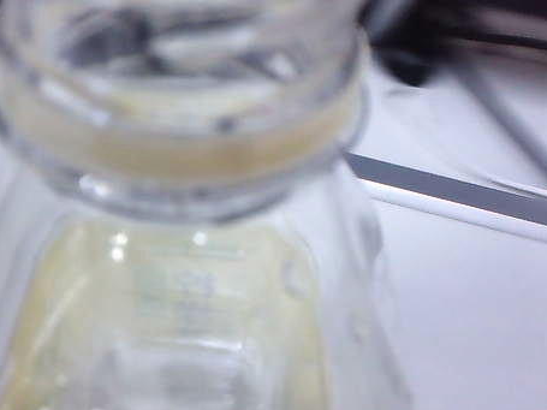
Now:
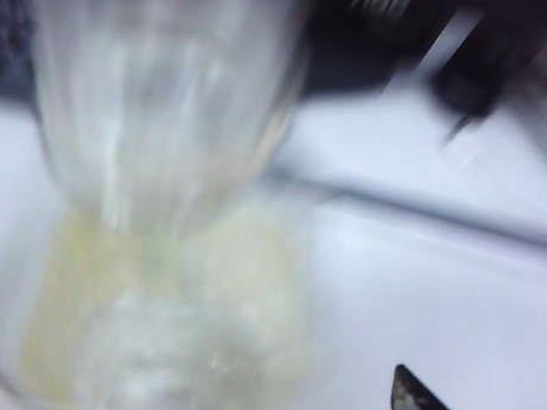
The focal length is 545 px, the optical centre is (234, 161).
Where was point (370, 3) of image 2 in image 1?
moved
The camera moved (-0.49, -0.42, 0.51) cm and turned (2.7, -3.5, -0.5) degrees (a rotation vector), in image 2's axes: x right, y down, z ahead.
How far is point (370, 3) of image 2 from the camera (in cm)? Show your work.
In image 1: it moved, so can't triangulate
Depth ≈ 23.5 cm
